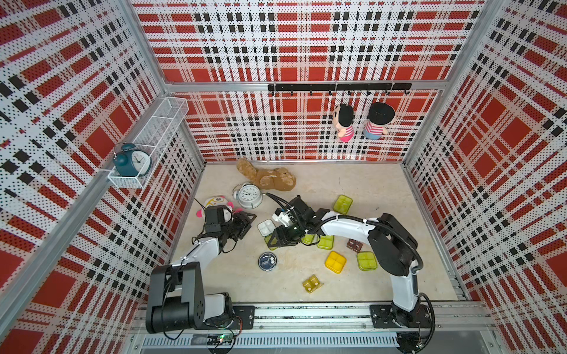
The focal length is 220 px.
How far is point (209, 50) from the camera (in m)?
0.819
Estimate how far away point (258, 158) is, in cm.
127.8
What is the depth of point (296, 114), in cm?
105.4
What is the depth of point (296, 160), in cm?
130.5
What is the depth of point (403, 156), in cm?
124.6
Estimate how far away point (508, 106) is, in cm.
67.9
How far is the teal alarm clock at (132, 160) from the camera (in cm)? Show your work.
Edge pixels: (132, 143), (132, 176)
True size ≈ 10.2 cm
Apparent size = 176 - 143 = 33 px
Depth = focal length × true size / apparent size = 220 × 10.2 / 33 = 68.0 cm
